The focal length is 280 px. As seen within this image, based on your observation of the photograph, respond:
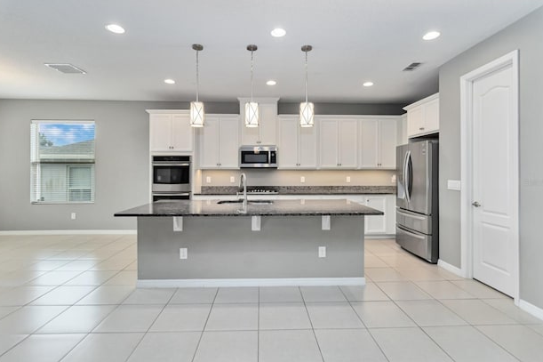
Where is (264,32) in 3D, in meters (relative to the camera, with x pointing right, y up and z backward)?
(-0.08, 1.56, -2.98)

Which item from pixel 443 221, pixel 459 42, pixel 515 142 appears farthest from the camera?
pixel 443 221

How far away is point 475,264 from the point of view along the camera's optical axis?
332 centimetres

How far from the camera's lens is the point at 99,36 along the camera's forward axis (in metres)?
3.09

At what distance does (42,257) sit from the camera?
13.9ft

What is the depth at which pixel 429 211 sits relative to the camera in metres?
3.94

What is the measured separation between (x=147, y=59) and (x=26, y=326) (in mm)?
3126

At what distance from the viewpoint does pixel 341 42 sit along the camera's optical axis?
10.5 ft

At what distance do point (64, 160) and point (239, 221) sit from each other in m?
4.81

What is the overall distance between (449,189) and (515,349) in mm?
2080

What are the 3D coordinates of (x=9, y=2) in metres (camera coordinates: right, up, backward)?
(-2.30, 1.57, -2.49)

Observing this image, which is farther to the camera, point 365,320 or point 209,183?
point 209,183

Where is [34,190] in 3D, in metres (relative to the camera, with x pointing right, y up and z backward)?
(-4.85, -0.20, -5.77)

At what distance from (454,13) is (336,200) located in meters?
2.40

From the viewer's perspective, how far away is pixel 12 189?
18.7 ft

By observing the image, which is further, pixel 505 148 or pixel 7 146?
pixel 7 146

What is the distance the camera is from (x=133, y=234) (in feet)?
18.8

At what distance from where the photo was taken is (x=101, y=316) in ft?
8.22

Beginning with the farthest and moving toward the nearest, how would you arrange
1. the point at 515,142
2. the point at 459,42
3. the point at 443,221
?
the point at 443,221
the point at 459,42
the point at 515,142

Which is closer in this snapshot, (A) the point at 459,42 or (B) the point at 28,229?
(A) the point at 459,42

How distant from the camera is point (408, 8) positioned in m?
2.54

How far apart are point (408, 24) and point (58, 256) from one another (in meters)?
5.54

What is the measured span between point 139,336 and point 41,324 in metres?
0.94
